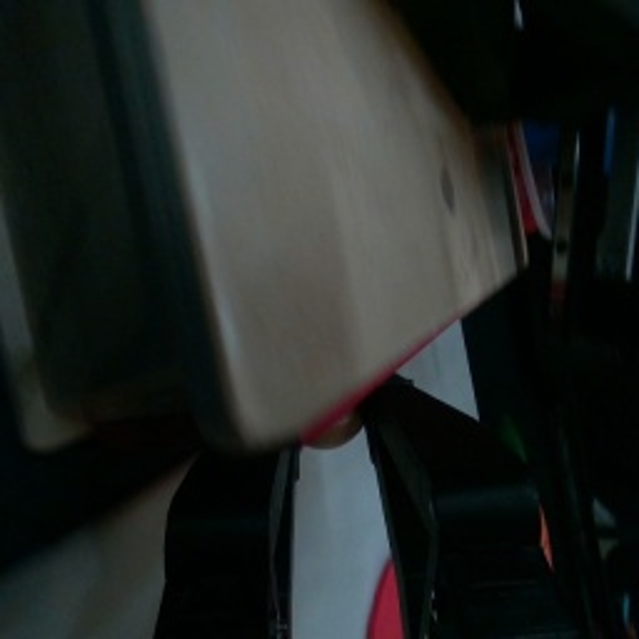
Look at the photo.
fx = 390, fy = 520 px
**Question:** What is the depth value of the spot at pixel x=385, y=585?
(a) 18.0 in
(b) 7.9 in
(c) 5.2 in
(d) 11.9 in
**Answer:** (b) 7.9 in

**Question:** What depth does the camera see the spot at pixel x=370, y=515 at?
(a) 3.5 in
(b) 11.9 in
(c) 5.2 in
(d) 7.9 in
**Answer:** (d) 7.9 in

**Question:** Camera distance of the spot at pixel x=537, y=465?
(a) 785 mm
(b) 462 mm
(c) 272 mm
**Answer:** (b) 462 mm

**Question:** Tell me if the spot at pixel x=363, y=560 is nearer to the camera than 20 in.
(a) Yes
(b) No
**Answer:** (a) Yes

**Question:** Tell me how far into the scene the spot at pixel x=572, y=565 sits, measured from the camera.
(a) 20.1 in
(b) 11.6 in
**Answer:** (a) 20.1 in

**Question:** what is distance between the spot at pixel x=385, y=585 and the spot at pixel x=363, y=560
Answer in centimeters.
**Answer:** 2.1 cm

